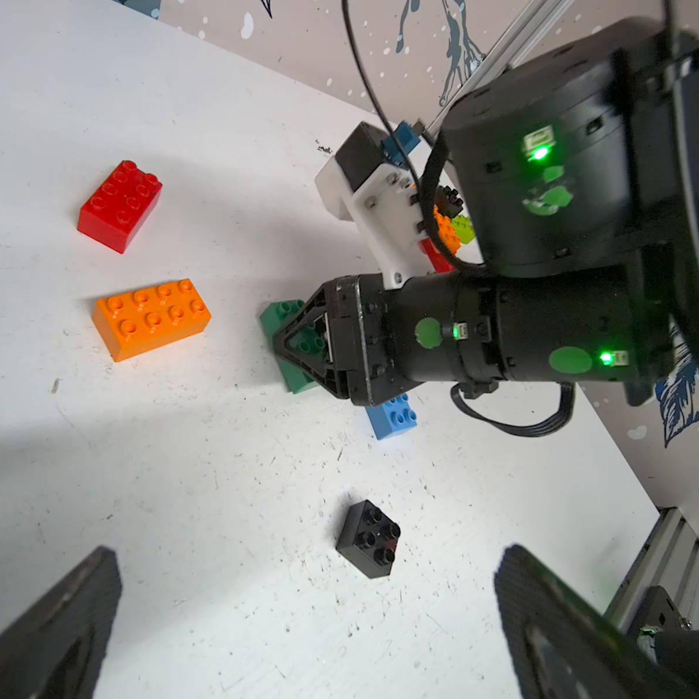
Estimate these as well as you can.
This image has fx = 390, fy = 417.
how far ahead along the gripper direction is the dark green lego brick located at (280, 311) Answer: About 21.6cm.
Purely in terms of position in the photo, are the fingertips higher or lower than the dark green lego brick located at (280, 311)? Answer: Lower.
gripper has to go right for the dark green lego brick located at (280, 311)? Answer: No.
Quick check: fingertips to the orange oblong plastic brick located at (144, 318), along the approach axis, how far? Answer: About 15.6cm.
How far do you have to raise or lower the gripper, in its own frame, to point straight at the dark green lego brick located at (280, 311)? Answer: Down 2.9cm.
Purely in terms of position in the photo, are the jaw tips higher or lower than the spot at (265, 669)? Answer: Higher.
